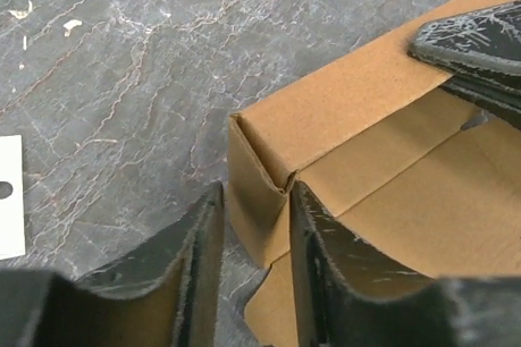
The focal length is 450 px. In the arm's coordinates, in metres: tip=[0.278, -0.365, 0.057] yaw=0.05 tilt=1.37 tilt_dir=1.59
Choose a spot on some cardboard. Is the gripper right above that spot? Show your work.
Cardboard: pixel (451, 201)
Going straight down, the gripper lands at: (255, 195)
Offset right in the image: about 0.098 m
Offset up in the image: about 0.017 m
Image right, in the arm's axes = (cos(yaw), sin(yaw)) = (cos(0.05), sin(0.05)) = (0.999, 0.050)
Image up, in the arm's axes = (-sin(yaw), cos(yaw)) = (-0.050, 0.999)
Move = offset right * image right + offset up * image up = 0.098 * (0.999, 0.050) + 0.017 * (-0.050, 0.999) = (0.097, 0.022) m
New position = tip + move = (0.278, -0.365) + (0.097, 0.022) = (0.375, -0.343) m
Length of the move = sqrt(0.097^2 + 0.022^2) = 0.099 m
Lined up (within 0.02 m)? 0.099 >= 0.02, so no
